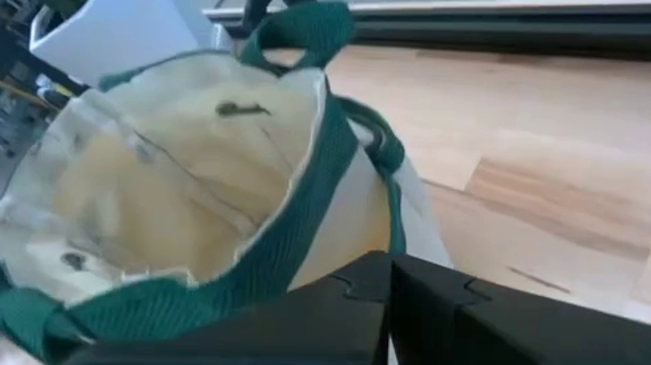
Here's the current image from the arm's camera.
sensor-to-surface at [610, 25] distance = 22 centimetres
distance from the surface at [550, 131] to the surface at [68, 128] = 25 centimetres
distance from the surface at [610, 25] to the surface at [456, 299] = 22 centimetres
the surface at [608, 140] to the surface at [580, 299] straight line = 8 centimetres
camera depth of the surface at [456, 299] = 6 centimetres
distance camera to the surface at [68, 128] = 23 centimetres
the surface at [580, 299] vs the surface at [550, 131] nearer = The surface at [580, 299]
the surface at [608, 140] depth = 20 centimetres
